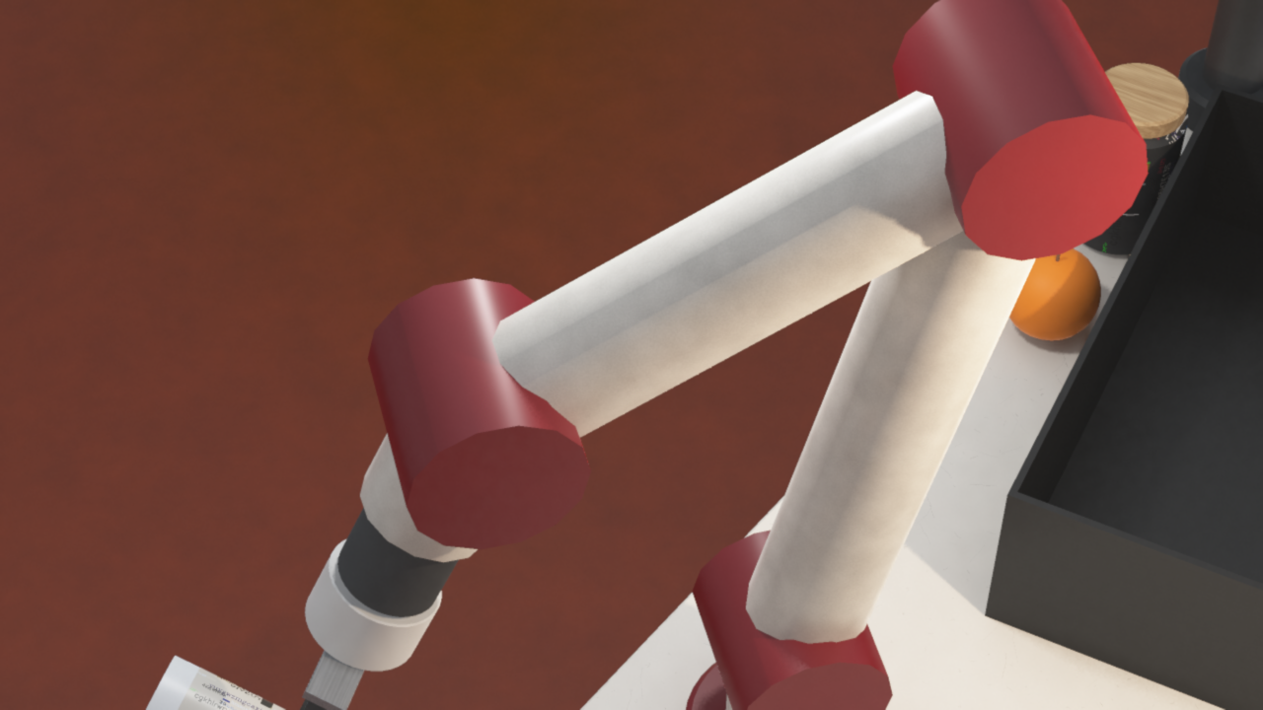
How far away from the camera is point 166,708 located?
54.31 inches

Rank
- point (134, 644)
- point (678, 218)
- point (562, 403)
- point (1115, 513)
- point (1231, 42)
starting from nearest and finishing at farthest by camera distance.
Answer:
1. point (562, 403)
2. point (1115, 513)
3. point (1231, 42)
4. point (134, 644)
5. point (678, 218)

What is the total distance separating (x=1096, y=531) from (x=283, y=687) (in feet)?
3.54

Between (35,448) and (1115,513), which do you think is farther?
(35,448)

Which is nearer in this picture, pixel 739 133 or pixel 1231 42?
pixel 1231 42

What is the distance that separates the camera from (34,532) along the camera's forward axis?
2.50 meters

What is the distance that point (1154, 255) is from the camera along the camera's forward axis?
172.6cm

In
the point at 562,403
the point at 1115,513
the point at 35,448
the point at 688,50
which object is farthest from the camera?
the point at 688,50

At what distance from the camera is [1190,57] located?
1.90 m

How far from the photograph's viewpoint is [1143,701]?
1561 millimetres

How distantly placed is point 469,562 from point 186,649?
0.28 metres

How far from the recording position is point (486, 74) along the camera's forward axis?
9.653 ft

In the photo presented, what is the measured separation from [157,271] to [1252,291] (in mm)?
1327

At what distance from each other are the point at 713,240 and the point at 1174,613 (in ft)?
1.58

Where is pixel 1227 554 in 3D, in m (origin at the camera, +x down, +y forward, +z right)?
(0.126, 1.632, 0.377)

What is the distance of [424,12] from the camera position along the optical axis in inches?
118.63

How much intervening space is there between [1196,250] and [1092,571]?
37.0 cm

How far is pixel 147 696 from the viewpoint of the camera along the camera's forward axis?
2.37 metres

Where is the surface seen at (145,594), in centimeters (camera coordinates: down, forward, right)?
(22.7, 244.9, -46.0)

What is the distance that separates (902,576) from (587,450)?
3.199ft

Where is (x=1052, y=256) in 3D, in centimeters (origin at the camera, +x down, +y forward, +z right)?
(-6.5, 172.5, 28.1)

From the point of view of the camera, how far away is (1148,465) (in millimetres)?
1680

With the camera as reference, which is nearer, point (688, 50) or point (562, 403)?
point (562, 403)
